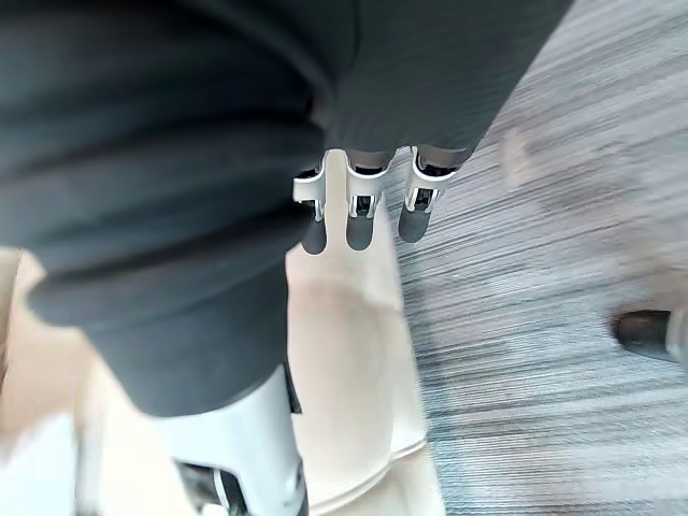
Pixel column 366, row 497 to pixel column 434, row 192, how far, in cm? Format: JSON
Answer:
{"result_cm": 25.9}
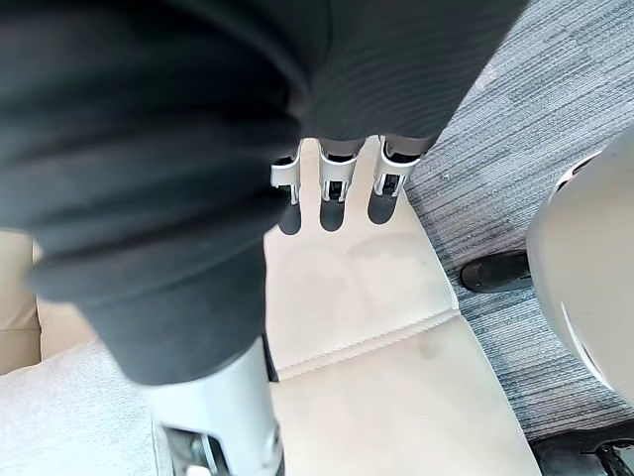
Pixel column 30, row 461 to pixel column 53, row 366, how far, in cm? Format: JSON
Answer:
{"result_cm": 8.5}
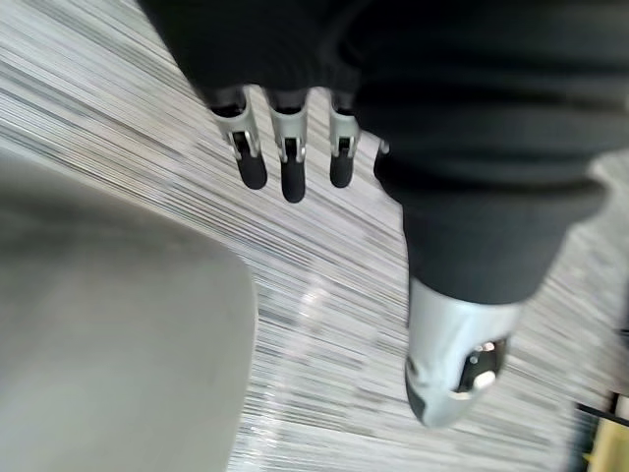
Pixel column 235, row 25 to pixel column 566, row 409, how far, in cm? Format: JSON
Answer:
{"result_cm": 151.0}
